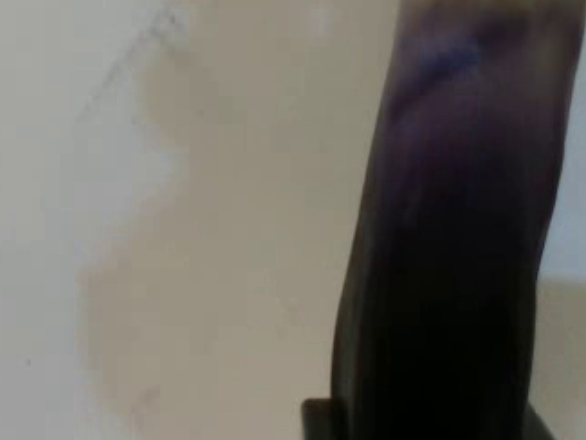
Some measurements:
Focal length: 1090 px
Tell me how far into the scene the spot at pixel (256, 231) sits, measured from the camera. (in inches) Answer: Maybe 11.5 inches.
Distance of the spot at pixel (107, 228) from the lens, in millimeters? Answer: It's about 300 millimeters away.
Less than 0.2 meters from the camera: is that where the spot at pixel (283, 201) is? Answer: nope
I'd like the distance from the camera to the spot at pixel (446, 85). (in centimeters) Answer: Around 14.1 centimeters.
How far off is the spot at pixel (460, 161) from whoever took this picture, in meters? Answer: Approximately 0.140 meters.
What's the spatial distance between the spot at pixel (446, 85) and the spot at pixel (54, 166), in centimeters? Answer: That's roughly 18.2 centimeters.
